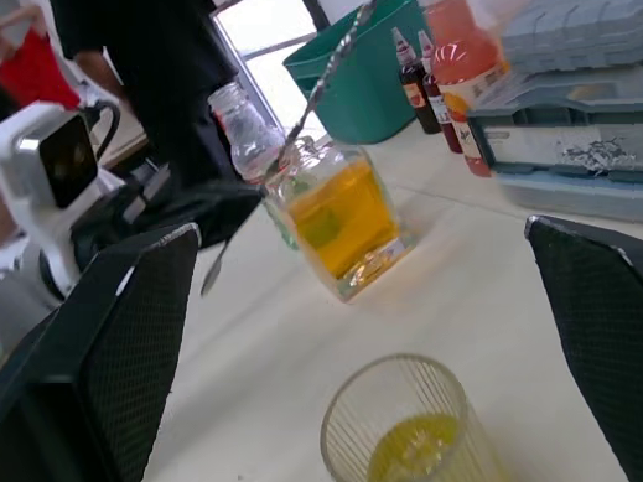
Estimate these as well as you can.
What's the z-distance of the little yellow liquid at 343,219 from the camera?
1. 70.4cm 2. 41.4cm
2.

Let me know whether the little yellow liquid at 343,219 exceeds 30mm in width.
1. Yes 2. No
1.

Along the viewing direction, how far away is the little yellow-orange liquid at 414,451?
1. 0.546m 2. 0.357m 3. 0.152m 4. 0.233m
4.

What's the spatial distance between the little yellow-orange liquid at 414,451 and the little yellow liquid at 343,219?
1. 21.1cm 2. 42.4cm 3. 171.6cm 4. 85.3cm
1.

